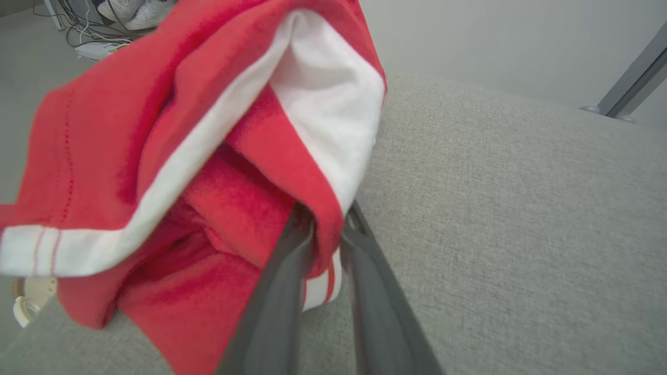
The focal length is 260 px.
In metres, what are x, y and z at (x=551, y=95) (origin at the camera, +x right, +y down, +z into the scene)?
(0.457, -0.179, 0.505)

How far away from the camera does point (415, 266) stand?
0.14 metres

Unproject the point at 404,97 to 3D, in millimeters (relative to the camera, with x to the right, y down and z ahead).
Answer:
(79, -91, 272)

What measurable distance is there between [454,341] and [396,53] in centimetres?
60.7

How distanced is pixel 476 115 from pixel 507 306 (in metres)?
0.18

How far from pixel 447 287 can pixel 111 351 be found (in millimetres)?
172

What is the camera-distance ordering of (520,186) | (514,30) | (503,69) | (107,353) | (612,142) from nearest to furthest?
(107,353) → (520,186) → (612,142) → (514,30) → (503,69)

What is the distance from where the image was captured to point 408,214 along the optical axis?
168mm

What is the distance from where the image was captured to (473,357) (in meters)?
0.12

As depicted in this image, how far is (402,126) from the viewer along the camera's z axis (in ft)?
0.77

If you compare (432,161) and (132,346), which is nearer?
(132,346)

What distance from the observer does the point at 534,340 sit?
11.9 cm

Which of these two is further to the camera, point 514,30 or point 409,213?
point 514,30

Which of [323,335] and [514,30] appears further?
[514,30]

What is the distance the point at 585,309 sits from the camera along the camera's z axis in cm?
12.6

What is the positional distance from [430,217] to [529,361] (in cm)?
8.6

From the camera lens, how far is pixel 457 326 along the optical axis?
0.12 metres

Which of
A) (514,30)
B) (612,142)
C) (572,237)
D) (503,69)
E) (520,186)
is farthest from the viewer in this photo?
(503,69)

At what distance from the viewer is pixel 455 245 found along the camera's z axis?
0.15 m

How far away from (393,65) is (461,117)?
1.377 feet

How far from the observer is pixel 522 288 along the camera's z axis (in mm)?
135

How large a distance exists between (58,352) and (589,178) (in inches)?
13.88

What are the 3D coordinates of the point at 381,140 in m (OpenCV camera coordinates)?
(0.042, -0.034, 0.212)
